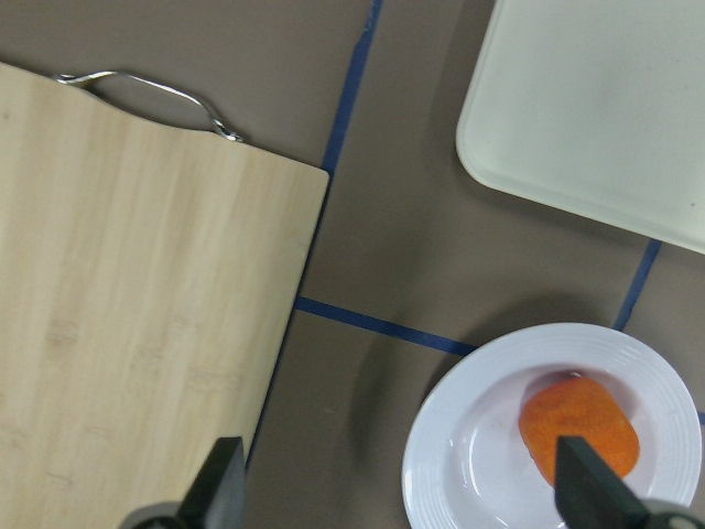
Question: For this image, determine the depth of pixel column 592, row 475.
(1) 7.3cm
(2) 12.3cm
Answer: 2

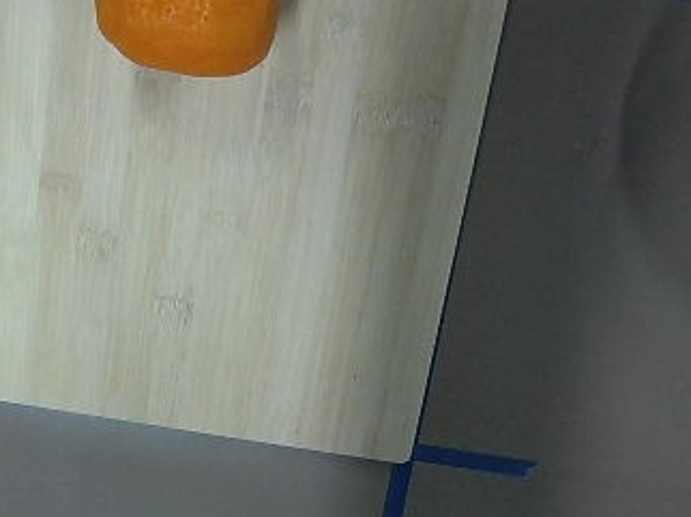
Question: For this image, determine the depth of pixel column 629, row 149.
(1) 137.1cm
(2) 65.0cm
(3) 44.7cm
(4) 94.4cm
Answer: 3

